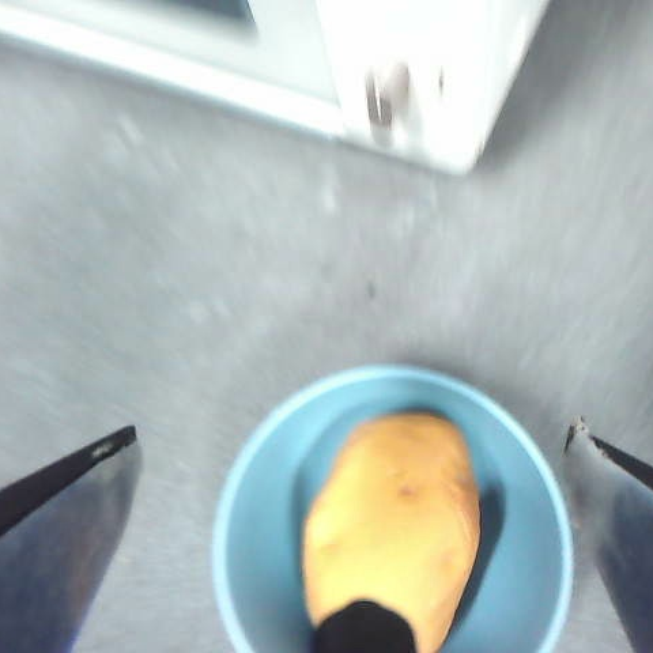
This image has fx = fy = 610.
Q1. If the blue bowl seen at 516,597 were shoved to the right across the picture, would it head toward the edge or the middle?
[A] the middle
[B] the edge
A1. [B]

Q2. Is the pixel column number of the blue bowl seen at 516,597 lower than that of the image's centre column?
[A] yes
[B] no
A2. [B]

